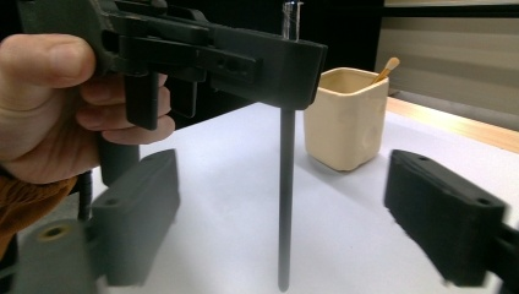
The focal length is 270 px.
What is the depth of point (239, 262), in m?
0.253
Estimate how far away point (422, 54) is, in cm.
138.4
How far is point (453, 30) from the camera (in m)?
1.236
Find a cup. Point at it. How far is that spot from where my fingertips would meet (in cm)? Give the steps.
Where the fingertips would meet: at (280, 161), depth: about 11.2 cm
Cup: at (347, 115), depth: about 29.7 cm
Ahead = object depth - fingertip depth = 29.7 - 11.2 = 18.5 cm
Right of the fingertips: about 8.9 cm
Down from the fingertips: about -4.1 cm
Distance = sqrt(ahead^2 + right^2 + down^2) = sqrt(18.5^2 + 8.9^2 + (-4.1)^2) = 20.9 cm
